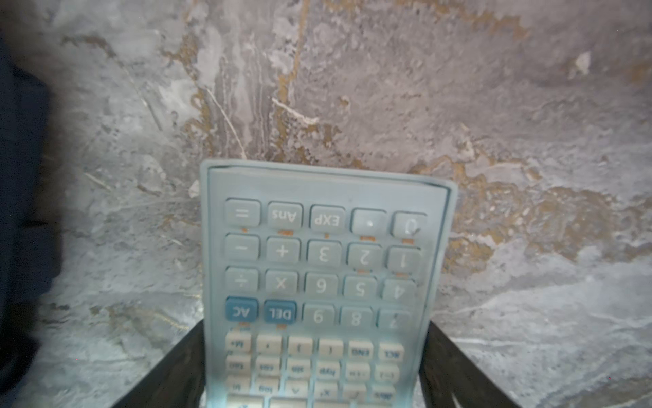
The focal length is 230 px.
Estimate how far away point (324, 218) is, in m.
0.069
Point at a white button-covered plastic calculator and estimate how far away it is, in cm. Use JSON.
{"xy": [324, 244], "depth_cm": 7.1}
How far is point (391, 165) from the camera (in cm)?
8.5
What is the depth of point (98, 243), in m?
0.089
